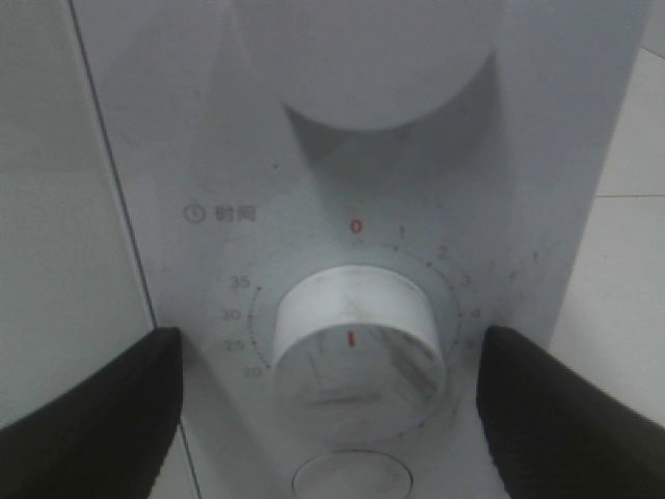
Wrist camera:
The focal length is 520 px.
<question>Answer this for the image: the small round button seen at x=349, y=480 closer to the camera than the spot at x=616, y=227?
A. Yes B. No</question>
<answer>A. Yes</answer>
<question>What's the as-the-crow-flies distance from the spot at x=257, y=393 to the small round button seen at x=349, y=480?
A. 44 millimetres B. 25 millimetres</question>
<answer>A. 44 millimetres</answer>
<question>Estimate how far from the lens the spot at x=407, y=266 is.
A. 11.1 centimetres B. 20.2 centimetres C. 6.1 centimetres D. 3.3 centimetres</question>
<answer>A. 11.1 centimetres</answer>
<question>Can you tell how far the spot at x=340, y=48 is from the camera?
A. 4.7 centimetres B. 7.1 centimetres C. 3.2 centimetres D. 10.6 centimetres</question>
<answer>B. 7.1 centimetres</answer>
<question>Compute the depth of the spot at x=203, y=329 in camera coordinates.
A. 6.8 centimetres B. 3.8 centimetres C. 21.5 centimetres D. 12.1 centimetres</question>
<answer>D. 12.1 centimetres</answer>
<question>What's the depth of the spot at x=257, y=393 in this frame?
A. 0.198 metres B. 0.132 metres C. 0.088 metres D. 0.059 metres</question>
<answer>B. 0.132 metres</answer>
